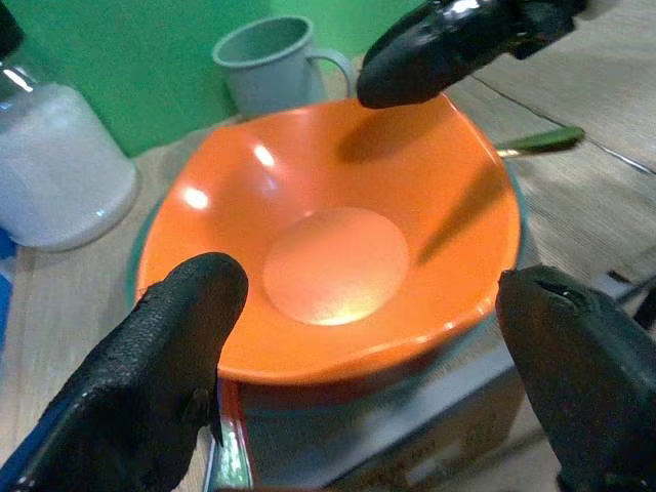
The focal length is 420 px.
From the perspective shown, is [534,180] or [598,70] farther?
[598,70]

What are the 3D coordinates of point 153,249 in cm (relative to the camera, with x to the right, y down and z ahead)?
(-9.3, 0.2, 21.8)

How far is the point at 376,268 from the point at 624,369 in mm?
179

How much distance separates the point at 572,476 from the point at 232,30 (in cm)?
39.5

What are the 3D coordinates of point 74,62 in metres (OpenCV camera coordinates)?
(-0.210, -0.150, 0.339)

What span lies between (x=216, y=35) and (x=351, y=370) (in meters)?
0.332

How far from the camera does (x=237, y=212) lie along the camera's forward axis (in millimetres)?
265

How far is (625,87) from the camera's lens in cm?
31.3

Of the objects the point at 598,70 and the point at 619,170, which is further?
the point at 598,70

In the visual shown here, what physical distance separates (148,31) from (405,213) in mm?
269

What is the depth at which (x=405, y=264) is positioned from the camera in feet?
0.770

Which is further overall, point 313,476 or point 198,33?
point 198,33

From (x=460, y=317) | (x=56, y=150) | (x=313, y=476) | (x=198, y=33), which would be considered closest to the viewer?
(x=460, y=317)

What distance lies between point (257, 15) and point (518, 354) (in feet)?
1.222

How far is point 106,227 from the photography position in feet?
1.104

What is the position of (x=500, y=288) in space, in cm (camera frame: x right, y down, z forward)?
(4.0, 1.0, 10.0)

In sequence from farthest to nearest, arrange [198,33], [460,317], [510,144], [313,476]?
[198,33], [510,144], [313,476], [460,317]

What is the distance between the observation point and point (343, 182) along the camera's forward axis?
272 mm

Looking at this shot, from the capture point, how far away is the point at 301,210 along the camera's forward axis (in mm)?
279

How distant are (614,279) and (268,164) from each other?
0.210 metres

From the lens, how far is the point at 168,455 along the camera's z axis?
66 mm

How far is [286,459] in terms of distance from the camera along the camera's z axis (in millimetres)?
194

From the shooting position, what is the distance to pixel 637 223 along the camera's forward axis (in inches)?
9.13
